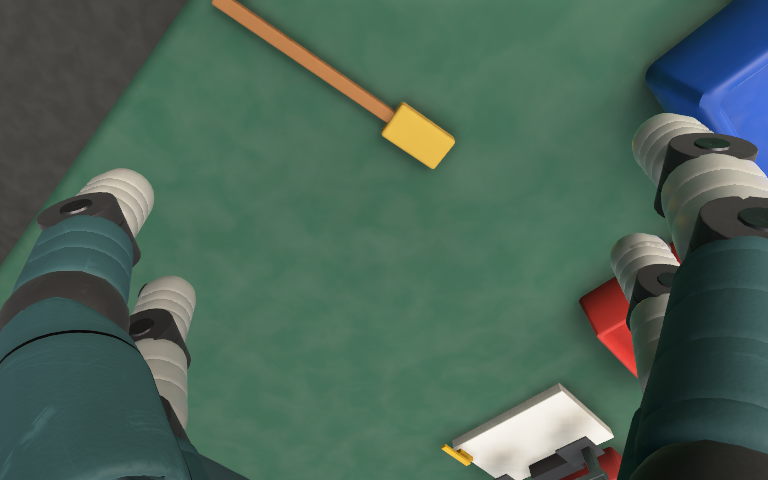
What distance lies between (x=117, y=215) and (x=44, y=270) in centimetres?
2.7

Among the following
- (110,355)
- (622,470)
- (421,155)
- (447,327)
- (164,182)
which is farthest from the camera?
(447,327)

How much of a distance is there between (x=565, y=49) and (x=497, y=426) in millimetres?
476

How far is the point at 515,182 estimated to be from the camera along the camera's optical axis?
0.445m

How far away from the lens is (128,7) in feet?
3.345

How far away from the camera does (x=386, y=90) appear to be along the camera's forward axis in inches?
15.76

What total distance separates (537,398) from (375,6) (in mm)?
504

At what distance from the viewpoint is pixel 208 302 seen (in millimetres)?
533

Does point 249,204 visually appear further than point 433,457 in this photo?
No

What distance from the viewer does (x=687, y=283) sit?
66 mm

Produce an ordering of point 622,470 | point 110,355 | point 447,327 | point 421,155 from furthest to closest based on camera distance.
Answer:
1. point 447,327
2. point 421,155
3. point 622,470
4. point 110,355

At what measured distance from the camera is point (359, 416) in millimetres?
638

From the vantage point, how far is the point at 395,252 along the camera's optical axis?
491mm

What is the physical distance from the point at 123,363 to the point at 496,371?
0.573 metres

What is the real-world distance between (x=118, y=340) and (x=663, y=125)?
0.411 feet

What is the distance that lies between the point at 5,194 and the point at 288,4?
1.336 m

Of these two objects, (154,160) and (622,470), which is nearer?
(622,470)

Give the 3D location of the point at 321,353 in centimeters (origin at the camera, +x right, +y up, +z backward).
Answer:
(-7.8, -14.2, -57.4)

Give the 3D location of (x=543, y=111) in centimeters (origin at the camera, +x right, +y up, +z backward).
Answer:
(14.2, 11.4, -40.8)

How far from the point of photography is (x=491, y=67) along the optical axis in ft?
1.275

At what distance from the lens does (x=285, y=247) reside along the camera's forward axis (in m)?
0.490

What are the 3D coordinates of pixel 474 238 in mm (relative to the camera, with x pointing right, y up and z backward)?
(95, 2, -480)

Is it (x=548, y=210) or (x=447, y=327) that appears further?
(x=447, y=327)
